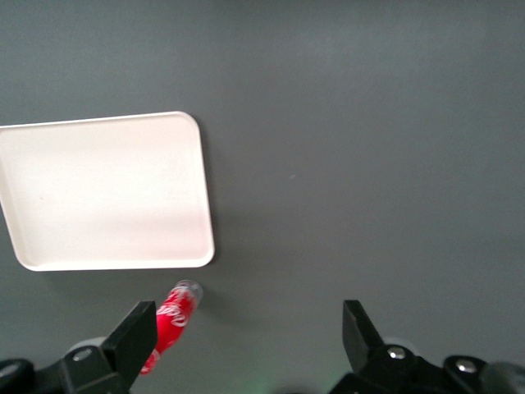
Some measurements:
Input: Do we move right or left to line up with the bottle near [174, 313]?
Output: Left, that's it.
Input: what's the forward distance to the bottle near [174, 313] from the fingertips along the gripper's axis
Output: 30.4cm along the approach axis.
